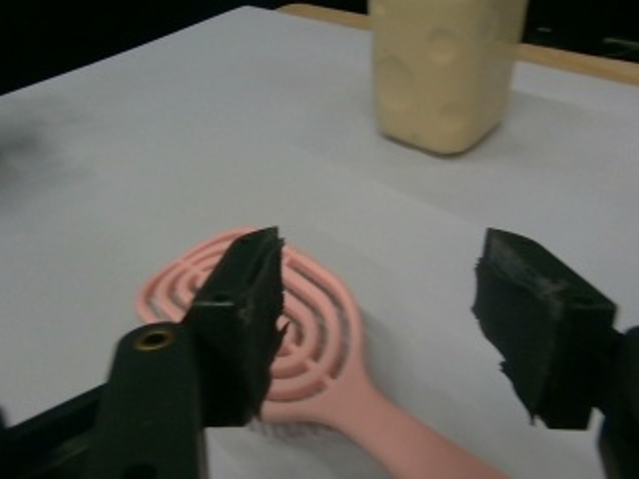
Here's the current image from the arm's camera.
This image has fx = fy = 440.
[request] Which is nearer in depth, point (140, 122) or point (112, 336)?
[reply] point (112, 336)
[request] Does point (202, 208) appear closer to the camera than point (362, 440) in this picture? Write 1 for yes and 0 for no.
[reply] 0
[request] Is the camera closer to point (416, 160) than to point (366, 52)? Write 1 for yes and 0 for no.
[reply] 1
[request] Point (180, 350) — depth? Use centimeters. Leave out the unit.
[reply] 6.7
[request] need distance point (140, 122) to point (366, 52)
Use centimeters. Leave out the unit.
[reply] 24.7
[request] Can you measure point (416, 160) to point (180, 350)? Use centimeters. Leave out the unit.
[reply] 27.6
